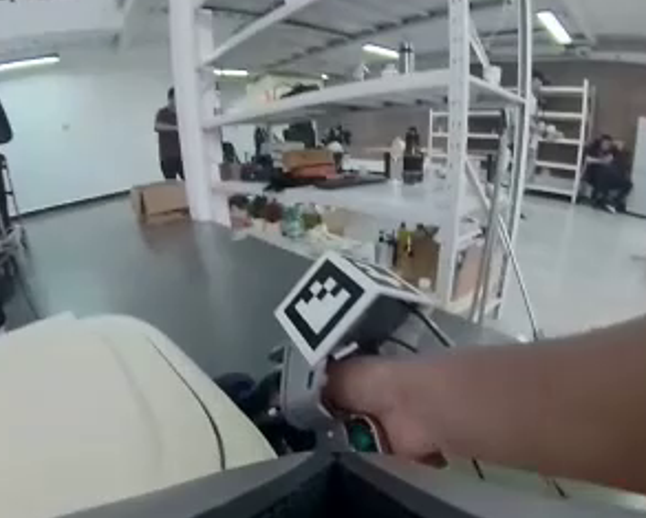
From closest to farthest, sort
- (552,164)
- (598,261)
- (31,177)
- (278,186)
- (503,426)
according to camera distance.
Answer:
(503,426) < (278,186) < (598,261) < (31,177) < (552,164)

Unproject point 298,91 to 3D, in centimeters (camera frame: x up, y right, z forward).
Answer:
(80.0, -11.7, 151.2)

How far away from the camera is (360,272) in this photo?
21.9 cm

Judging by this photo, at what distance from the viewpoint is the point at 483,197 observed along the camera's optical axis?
3.521 ft

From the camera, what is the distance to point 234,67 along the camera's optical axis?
2.182m

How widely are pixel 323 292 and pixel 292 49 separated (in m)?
2.165

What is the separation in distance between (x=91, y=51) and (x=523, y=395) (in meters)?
6.176

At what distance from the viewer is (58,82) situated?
3866 mm

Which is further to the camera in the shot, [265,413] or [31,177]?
[31,177]

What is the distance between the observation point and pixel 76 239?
7.561 ft

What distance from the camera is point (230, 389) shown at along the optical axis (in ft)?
0.959

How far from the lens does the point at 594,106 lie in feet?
13.726

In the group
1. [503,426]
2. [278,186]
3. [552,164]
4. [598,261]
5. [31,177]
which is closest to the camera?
[503,426]

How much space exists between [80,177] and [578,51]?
26.257 feet

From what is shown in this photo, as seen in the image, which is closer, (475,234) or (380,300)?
(380,300)

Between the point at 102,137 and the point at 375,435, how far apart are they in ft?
19.251

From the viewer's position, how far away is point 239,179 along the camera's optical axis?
6.867ft

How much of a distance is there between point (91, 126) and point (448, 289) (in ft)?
18.248

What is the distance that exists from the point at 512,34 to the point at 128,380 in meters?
6.358

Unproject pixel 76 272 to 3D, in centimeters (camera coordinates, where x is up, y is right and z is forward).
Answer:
(-5.1, -134.3, 158.5)

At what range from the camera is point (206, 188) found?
236.6 cm

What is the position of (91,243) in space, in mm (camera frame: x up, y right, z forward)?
(135, -1662, 2138)

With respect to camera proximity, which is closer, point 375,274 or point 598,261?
point 375,274
